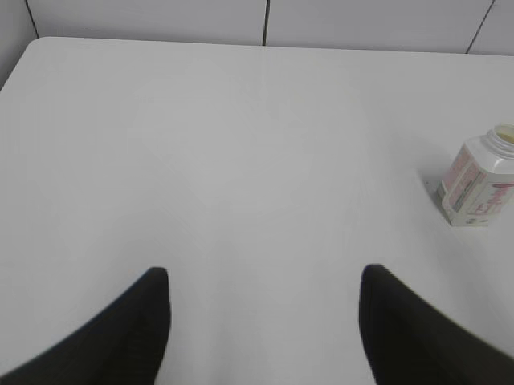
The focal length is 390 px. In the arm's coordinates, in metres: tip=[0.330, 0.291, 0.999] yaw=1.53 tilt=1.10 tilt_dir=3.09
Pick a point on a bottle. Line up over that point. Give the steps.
Bottle: at (475, 188)
Where the gripper would land: below the picture
Gap right in the picture ≈ 0.221 m
Gap up in the picture ≈ 0.209 m
Picture right, in the arm's axes = (cos(yaw), sin(yaw)) = (cos(1.53), sin(1.53)) = (0.041, 0.999)
Picture up, in the arm's axes = (-sin(yaw), cos(yaw)) = (-0.999, 0.041)
Move = gap right × picture right + gap up × picture up = 0.221 × (0.041, 0.999) + 0.209 × (-0.999, 0.041) = (-0.200, 0.229) m
New position = tip + move = (0.330, 0.291) + (-0.200, 0.229) = (0.130, 0.520) m
Distance to move = √((-0.200)² + 0.229²) = 0.304 m
Already lined up (within 0.02 m)? 0.304 ≥ 0.02, so no
